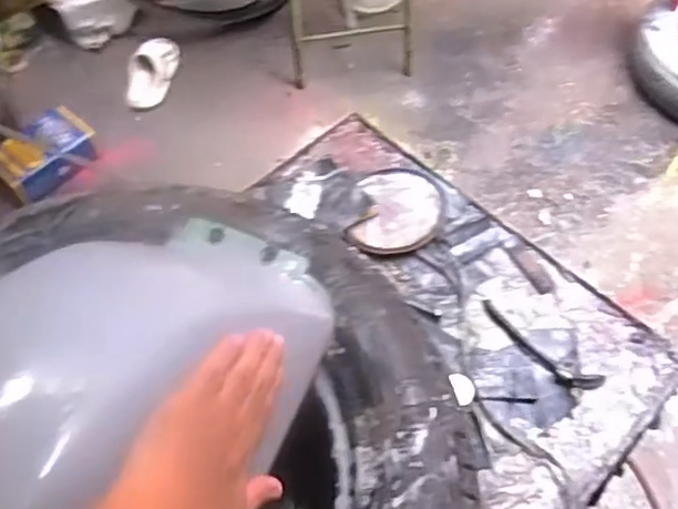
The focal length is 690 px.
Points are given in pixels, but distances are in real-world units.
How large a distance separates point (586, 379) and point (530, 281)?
0.152 m

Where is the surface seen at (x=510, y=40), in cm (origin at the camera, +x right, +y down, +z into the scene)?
(57.2, -71.5, 223.1)

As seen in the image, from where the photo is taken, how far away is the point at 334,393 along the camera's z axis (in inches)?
24.92

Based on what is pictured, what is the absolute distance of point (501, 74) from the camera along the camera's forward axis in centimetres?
214.7

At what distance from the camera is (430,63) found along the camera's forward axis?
7.175ft

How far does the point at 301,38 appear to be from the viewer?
1.944 meters

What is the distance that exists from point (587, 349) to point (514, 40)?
1629 mm

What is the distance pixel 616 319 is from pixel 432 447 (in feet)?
1.304

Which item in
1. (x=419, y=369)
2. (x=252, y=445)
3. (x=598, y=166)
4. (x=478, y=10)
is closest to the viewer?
(x=252, y=445)

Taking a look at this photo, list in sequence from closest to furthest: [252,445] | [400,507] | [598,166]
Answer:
1. [252,445]
2. [400,507]
3. [598,166]

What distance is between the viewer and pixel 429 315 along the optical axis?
896 mm

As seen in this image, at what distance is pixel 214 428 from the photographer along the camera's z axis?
1.518ft

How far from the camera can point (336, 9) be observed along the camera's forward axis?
2.355 m

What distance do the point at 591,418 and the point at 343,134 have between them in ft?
1.828

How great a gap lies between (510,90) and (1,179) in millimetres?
1454

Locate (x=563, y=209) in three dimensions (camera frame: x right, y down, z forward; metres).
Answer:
(0.613, -0.124, 1.837)

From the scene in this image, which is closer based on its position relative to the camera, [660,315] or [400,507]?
[400,507]

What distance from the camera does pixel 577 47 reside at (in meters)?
2.145

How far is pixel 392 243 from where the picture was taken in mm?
958

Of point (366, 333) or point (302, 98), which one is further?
point (302, 98)

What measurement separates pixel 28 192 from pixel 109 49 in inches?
26.35

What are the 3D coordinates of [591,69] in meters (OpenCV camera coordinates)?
(0.795, -0.583, 2.091)
